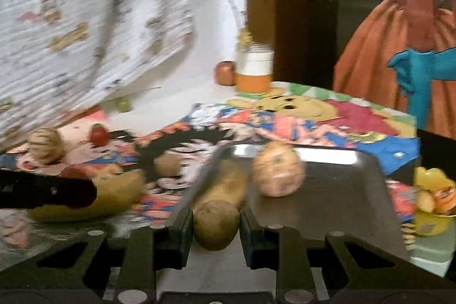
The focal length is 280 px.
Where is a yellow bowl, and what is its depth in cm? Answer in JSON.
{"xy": [436, 208], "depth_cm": 47.8}
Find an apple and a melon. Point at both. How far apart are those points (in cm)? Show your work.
Apple: at (225, 72), depth ≈ 64.8 cm
Melon: at (278, 168), depth ≈ 25.6 cm
Offset in the image plane ≈ 19.7 cm
Depth offset = 64.8 − 25.6 = 39.2 cm
Distance = √(offset in the image plane² + depth offset²) = √(19.7² + 39.2²) = 43.9 cm
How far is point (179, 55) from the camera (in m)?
0.60
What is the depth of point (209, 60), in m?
0.68
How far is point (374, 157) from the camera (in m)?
0.30
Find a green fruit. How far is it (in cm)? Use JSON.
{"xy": [121, 104], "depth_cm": 50.7}
